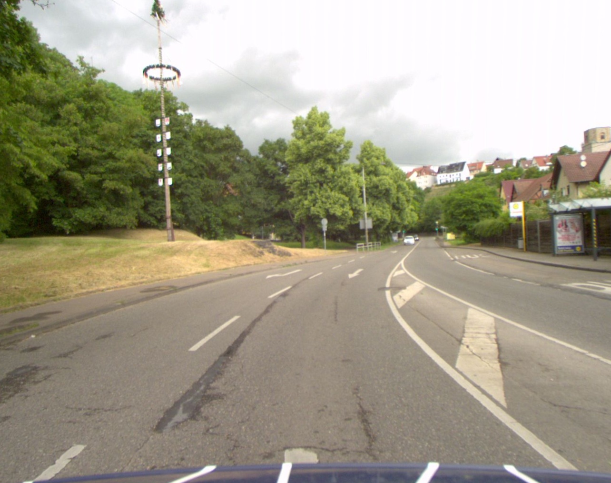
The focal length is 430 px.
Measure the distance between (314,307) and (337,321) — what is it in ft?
6.63

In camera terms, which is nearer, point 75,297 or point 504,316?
point 504,316

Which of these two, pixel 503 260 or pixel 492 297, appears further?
pixel 503 260

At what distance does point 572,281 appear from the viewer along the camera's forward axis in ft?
47.3

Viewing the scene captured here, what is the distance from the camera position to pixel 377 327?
8.32 meters

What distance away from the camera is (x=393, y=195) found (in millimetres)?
59805

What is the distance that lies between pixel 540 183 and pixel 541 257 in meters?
62.6

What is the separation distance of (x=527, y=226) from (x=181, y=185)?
33708 mm

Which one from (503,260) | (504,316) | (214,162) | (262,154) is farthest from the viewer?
(262,154)

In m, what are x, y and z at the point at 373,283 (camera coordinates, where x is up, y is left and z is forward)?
(-1.53, -2.43, 15.95)

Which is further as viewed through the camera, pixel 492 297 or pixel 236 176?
pixel 236 176

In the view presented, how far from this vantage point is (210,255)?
25.6 m

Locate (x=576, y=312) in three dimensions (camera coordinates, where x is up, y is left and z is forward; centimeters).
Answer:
(-149, -563, 931)

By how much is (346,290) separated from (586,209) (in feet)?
43.3

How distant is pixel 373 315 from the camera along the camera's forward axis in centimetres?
948

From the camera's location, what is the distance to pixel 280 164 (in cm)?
6431

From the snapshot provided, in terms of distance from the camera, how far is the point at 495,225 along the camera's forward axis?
40582 millimetres

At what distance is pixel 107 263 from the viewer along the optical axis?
64.2 ft

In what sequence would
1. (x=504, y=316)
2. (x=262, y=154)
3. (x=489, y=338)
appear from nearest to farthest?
(x=489, y=338)
(x=504, y=316)
(x=262, y=154)

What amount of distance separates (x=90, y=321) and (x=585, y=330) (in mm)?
9603

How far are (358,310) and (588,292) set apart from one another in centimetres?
676

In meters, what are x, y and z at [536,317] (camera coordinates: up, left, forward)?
(-1.53, -4.63, 8.94)

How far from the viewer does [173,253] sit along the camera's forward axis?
25.0 metres
